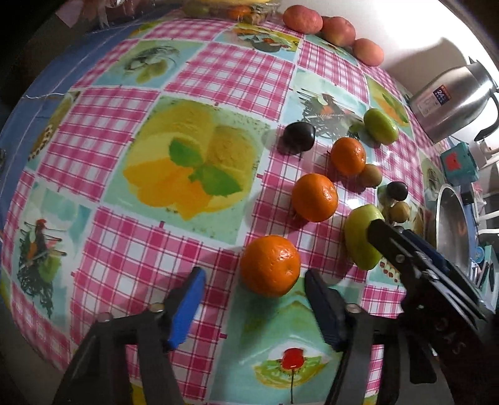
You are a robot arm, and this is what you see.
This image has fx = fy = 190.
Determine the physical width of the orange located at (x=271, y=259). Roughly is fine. 0.04 m.
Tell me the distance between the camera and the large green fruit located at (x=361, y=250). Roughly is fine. 0.13 m.
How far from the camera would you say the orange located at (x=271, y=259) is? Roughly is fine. 0.10 m.
